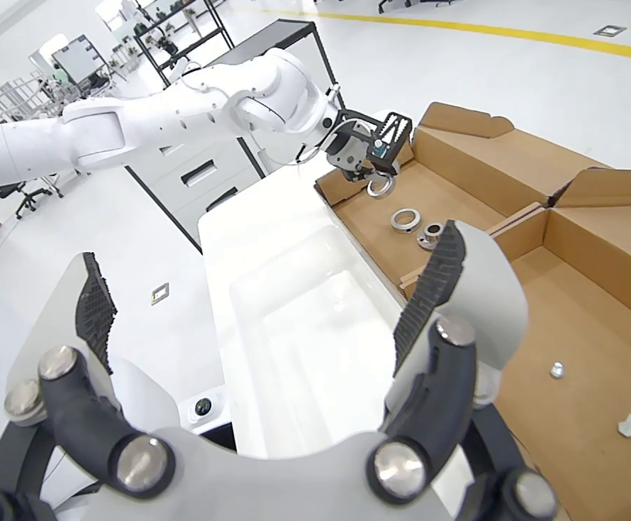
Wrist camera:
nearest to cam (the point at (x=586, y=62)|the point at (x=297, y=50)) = point at (x=297, y=50)
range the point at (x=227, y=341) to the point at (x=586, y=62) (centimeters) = 230
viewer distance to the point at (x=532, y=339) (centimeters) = 42
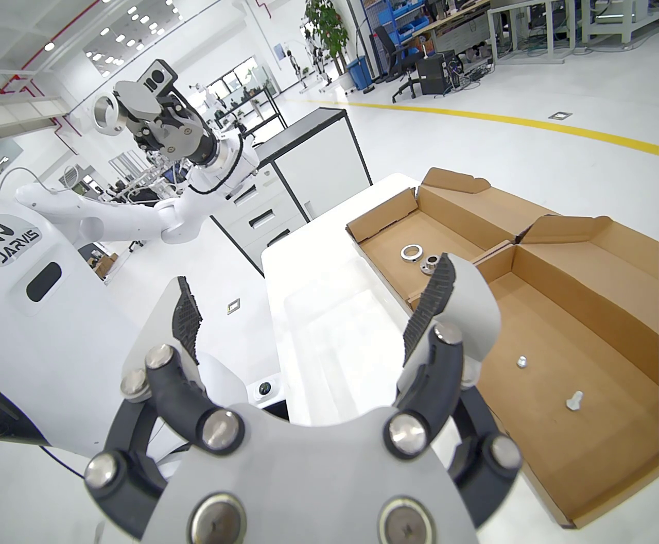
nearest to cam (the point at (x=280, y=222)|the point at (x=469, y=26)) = point at (x=280, y=222)
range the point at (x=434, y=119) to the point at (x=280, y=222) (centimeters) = 249
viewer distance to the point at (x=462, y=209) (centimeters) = 54
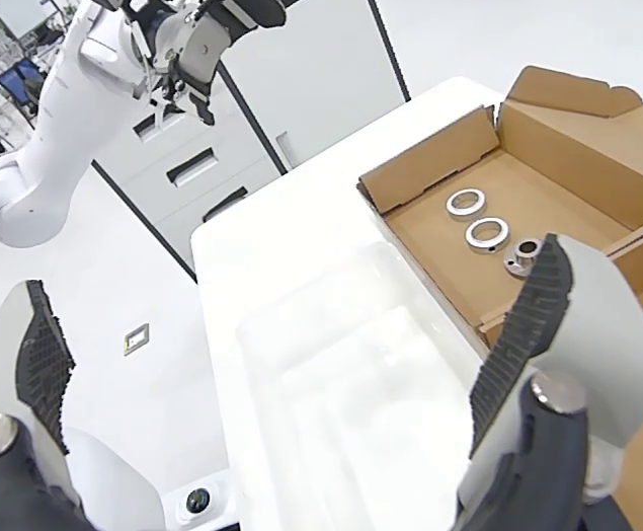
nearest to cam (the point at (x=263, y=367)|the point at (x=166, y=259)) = point at (x=263, y=367)
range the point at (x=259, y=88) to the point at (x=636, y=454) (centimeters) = 94
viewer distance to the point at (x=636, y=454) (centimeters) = 38
